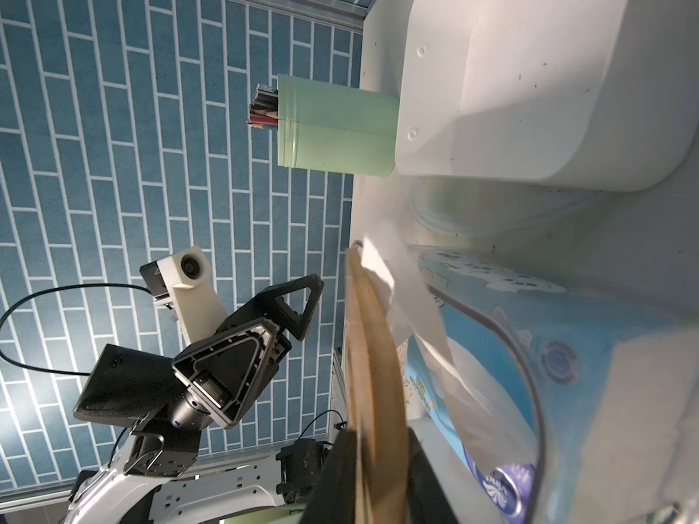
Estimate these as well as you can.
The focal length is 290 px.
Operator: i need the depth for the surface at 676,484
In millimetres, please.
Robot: 116 millimetres
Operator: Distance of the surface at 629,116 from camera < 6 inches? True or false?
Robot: true
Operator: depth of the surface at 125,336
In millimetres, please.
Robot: 672 millimetres
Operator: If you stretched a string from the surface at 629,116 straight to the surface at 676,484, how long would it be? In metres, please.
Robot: 0.146 metres
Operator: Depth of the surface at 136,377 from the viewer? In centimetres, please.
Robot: 29.0 centimetres
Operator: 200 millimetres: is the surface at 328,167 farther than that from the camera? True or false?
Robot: true
